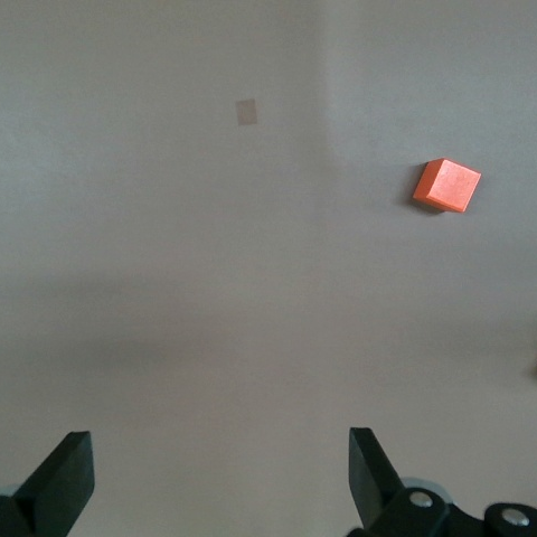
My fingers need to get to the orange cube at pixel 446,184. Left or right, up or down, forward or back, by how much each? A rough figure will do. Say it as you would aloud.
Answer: right by twenty-three centimetres, then up by fourteen centimetres, then forward by thirty-four centimetres
